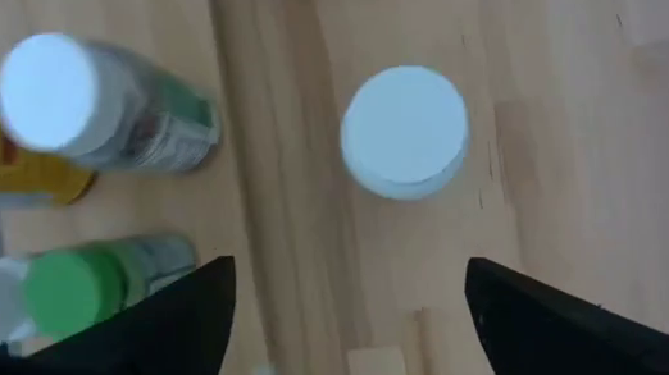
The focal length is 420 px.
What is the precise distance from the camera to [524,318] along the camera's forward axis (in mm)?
82

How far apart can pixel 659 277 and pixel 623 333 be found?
11.15 inches

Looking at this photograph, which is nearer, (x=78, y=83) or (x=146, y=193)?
(x=78, y=83)

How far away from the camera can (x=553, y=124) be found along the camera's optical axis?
0.297 metres

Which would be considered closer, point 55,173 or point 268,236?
point 55,173

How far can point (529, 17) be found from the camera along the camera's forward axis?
30.1 cm

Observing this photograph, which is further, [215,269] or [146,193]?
[146,193]

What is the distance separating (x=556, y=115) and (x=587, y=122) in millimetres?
21

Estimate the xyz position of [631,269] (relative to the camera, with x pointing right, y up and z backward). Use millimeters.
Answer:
(205, -57, -288)

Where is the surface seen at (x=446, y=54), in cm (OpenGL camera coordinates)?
(8.1, 9.6, -30.7)

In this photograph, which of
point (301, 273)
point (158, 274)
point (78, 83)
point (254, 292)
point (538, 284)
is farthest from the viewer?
point (301, 273)

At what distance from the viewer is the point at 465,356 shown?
299 millimetres

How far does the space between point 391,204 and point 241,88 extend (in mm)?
147

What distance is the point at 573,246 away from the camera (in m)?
0.293

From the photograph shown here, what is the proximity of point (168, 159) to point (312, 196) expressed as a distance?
11.4 centimetres

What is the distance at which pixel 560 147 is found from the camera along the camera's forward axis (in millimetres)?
296

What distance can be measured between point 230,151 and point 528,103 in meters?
0.212

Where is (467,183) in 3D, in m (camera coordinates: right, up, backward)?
(0.095, 0.002, -0.303)

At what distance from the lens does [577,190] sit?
294 millimetres

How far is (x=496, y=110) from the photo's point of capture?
30.2 centimetres

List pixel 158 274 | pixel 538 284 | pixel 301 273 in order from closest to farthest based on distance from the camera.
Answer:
pixel 538 284 → pixel 158 274 → pixel 301 273

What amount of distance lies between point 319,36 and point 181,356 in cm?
28.8

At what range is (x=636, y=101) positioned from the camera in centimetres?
29.1
